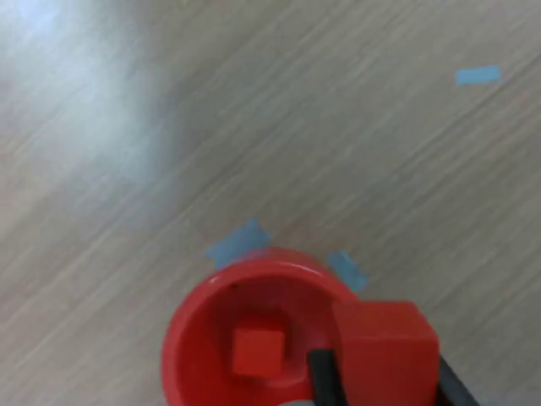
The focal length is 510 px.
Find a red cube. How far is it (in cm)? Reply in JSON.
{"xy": [259, 333], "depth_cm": 26.4}
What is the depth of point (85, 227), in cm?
29.1
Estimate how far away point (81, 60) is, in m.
0.281
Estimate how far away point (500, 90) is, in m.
0.281
